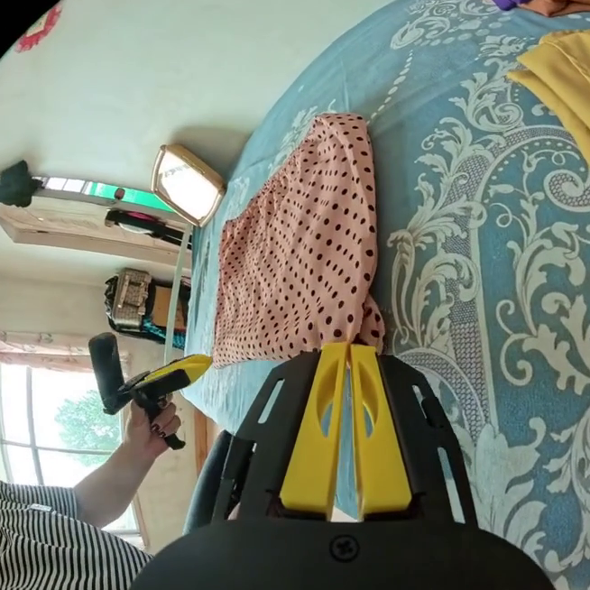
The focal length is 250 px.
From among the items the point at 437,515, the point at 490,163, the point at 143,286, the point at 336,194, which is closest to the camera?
the point at 437,515

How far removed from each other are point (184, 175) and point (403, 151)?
48.26 inches

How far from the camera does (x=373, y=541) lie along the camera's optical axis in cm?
3.3

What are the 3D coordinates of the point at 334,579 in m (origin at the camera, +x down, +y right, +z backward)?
(0.053, 0.004, -0.027)

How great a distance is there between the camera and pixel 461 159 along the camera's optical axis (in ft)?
0.602

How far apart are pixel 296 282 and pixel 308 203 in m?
0.122

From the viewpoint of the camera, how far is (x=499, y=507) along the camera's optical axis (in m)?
0.080

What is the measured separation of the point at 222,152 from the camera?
113.0 cm

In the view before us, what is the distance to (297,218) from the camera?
385 millimetres

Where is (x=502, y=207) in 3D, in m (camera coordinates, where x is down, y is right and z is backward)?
(-0.074, 0.146, -0.143)

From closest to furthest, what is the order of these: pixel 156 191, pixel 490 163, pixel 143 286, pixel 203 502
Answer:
1. pixel 490 163
2. pixel 203 502
3. pixel 156 191
4. pixel 143 286

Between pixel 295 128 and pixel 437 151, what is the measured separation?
494 mm

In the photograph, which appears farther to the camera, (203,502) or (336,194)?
(203,502)

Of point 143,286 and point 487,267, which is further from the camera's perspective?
point 143,286

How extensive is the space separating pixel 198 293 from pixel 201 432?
309.0cm

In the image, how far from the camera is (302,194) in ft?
1.289

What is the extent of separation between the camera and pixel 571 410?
7.0 centimetres

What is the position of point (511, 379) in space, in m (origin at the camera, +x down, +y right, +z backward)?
(0.045, 0.129, -0.109)

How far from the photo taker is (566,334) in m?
0.088

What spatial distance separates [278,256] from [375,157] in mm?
208

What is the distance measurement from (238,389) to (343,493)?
35.7 centimetres

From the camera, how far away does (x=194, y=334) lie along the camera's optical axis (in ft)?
3.742

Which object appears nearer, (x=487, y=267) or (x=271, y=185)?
(x=487, y=267)
